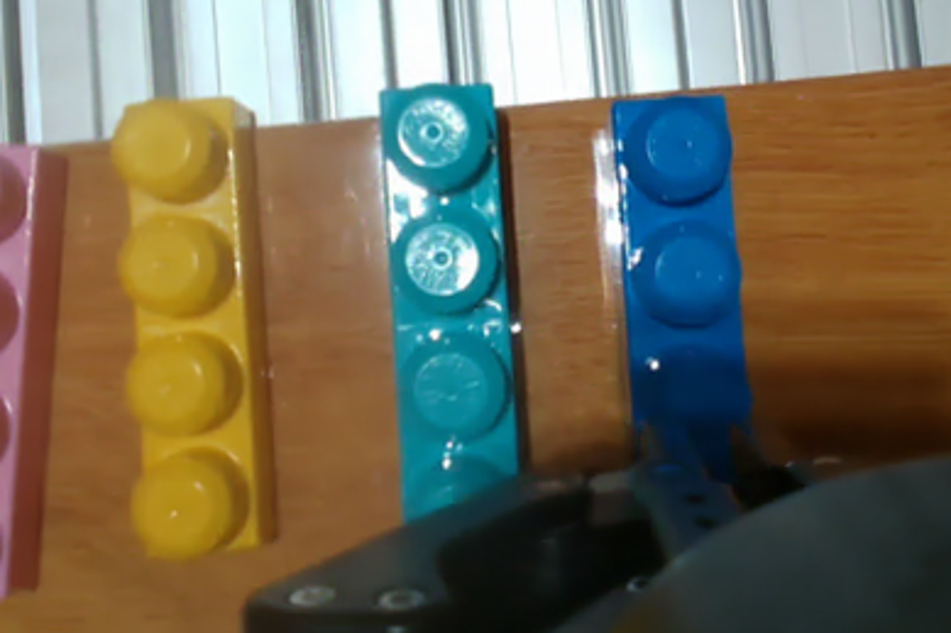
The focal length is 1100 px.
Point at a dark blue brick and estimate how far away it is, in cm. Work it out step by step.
Position in the image: (678, 289)
Endpoints: (625, 294), (740, 286)
Size in pixels = √((740 - 625)² + (294 - 286)²) = 115 px
Physical size ≈ 3.1 cm
Distance from the camera = focal length × physical size / size in pixels = 1100 × 3.1 / 115 = 29.7 cm
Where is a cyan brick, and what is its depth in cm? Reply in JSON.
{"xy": [451, 299], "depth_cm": 27.6}
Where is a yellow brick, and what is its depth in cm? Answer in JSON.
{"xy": [182, 336], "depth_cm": 29.6}
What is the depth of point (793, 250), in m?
0.332
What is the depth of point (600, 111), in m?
0.335
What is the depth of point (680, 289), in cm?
27.8
